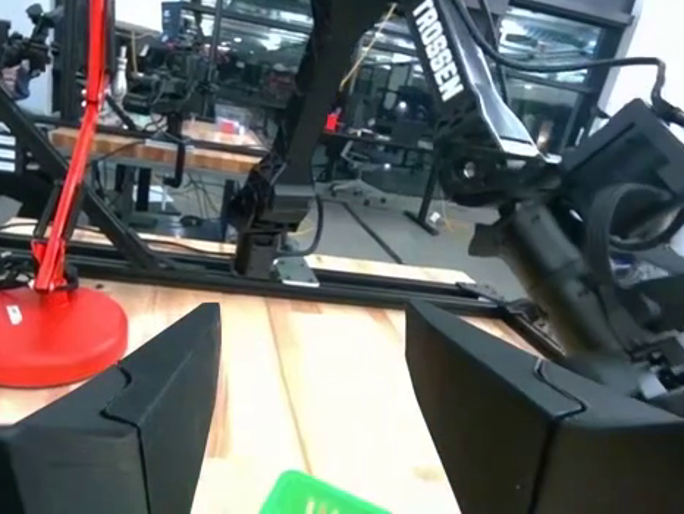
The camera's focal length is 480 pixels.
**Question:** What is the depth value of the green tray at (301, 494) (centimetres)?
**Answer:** 26.9cm.

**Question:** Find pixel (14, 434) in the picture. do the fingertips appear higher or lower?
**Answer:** Higher.

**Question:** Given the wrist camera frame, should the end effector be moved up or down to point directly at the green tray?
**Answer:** Down.

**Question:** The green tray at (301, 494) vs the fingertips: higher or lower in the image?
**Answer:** Lower.

